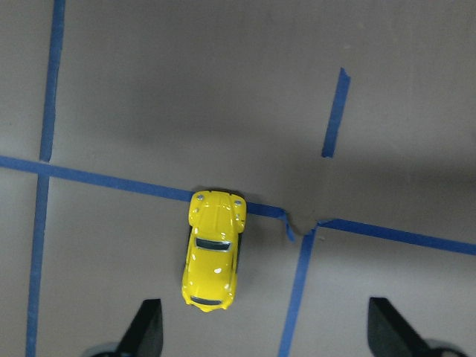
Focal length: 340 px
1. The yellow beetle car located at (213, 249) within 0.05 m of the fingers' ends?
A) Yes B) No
B
